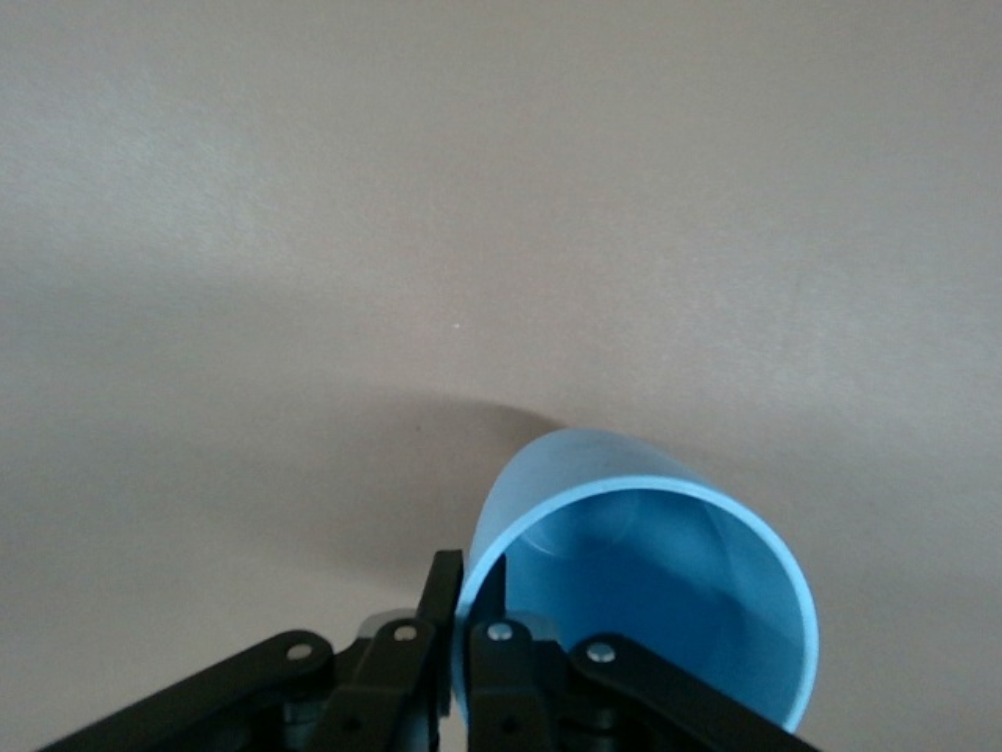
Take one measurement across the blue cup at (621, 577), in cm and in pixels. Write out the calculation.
Physical size: about 6.9 cm
Endpoints: (468, 571), (809, 586)
Apparent size = sqrt((809 - 468)^2 + (586 - 571)^2) = 341 px
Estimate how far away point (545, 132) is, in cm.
22.6
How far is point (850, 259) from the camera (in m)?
0.234
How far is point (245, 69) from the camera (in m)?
0.221
